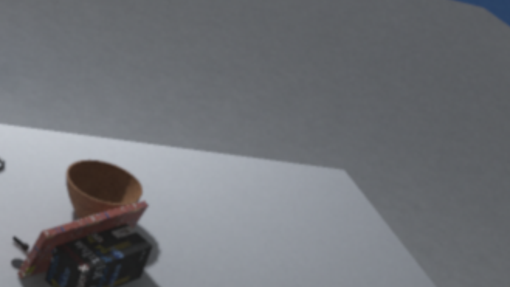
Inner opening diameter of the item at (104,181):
0.103 meters
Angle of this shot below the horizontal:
24°
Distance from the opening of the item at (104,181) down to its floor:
0.052 meters
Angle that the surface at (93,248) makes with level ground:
0°
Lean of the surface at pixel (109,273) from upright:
0°
